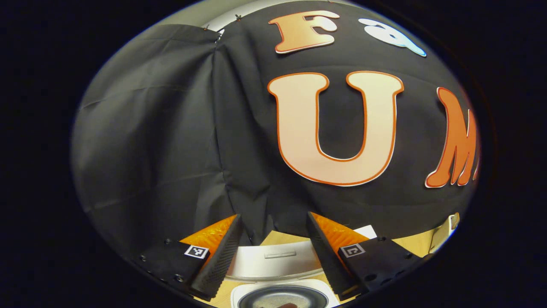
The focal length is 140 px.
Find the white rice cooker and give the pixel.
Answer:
[278,288]

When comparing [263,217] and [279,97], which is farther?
[263,217]

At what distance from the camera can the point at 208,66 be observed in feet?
1.461

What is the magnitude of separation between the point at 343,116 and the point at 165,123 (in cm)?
52.5

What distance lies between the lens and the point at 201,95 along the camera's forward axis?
1.444 ft

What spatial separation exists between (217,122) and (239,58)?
31.4 centimetres

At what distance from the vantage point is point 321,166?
318mm

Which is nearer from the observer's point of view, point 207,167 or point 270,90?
point 270,90

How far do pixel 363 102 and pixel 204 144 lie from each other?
0.511 meters

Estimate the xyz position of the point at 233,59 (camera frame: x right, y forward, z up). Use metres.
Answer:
(-0.164, 0.419, 0.461)

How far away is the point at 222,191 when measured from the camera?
18.90 inches

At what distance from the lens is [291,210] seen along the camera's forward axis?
0.443m

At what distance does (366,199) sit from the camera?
0.280 m

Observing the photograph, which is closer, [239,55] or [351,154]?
[351,154]

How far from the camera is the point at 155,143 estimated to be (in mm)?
320

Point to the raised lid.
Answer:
(273, 261)

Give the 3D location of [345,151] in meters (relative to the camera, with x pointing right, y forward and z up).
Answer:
(0.167, 0.283, 0.013)

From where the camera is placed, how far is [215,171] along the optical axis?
47.7cm

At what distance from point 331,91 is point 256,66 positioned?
29.8cm
